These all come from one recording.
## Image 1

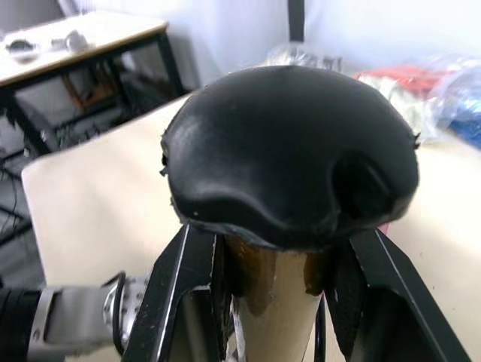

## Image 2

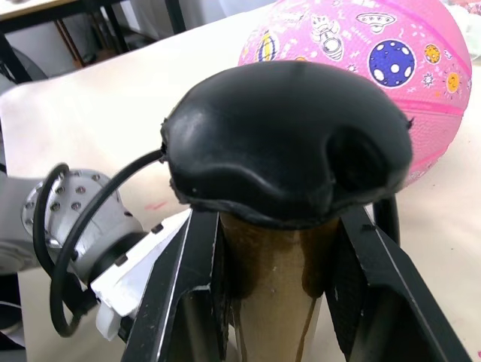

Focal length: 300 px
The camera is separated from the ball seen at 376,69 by 139 millimetres.
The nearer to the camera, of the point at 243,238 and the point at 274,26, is the point at 243,238.
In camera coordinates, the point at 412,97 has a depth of 145 millimetres.
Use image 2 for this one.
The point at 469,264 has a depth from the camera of 191 millimetres.
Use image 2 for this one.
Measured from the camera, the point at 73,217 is 176 millimetres away.
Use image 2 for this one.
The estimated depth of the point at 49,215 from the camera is 175 millimetres.
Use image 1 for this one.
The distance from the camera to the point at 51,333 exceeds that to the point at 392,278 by 196 millimetres.
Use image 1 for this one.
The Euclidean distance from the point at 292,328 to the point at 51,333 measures 268 millimetres.
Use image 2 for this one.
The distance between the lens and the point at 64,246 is 146 millimetres.
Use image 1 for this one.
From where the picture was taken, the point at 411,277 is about 61 millimetres away.
